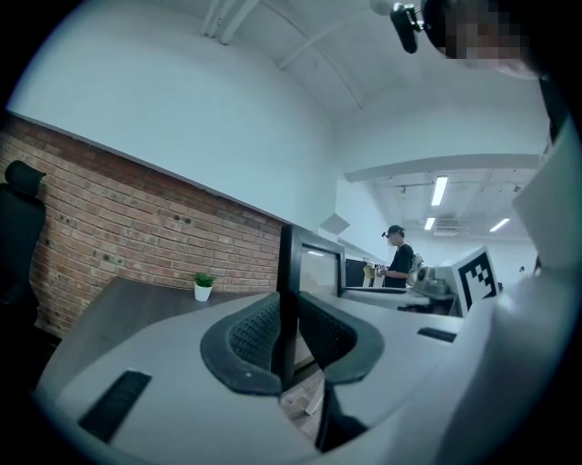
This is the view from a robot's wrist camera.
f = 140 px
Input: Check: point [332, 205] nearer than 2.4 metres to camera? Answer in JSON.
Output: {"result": true}
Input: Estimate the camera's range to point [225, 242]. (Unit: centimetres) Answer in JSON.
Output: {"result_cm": 93.8}
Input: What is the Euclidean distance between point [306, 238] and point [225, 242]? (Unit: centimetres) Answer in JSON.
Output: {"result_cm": 95.2}
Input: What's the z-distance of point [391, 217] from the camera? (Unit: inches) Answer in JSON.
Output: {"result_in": 159.9}
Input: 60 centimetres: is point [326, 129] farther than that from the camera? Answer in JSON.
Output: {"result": true}
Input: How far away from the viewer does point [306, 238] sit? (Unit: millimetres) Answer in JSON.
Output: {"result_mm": 126}
